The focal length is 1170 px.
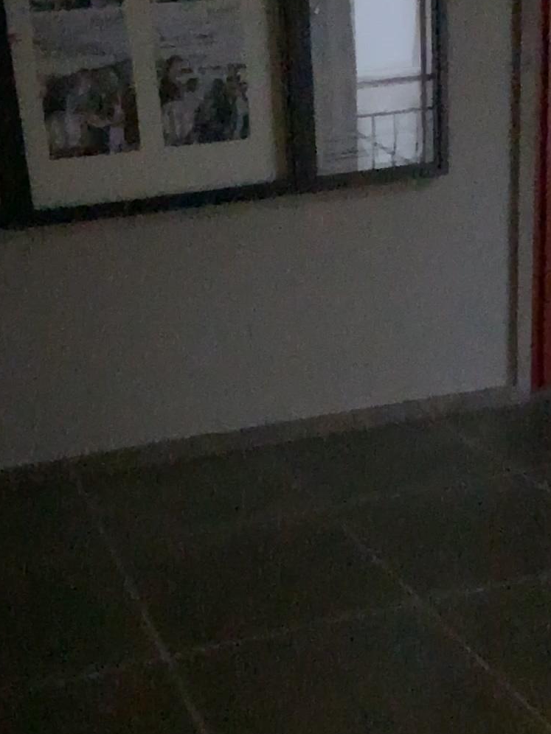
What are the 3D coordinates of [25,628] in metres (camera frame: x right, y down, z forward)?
(-0.65, 0.68, 2.99)

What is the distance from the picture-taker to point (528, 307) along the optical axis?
4459mm

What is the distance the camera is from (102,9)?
372cm

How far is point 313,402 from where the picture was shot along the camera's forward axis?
427 cm

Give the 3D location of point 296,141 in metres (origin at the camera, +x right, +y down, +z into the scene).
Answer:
(0.07, -0.76, 4.04)

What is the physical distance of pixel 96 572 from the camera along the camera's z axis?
3280mm

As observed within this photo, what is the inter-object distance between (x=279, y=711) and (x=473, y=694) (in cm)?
43

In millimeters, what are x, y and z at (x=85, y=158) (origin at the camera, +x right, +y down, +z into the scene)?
(-608, -667, 3799)

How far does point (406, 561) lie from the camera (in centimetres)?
323

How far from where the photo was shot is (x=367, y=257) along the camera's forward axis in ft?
13.8

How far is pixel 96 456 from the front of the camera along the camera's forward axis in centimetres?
406

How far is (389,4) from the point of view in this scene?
400 centimetres

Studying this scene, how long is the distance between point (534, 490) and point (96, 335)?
152 cm

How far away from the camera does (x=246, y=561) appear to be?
3.29 metres
